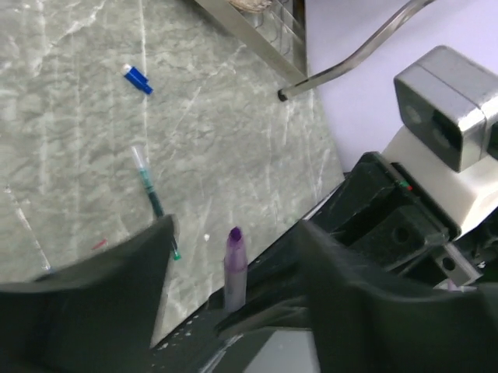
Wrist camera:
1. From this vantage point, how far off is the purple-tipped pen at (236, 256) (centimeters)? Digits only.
12.4
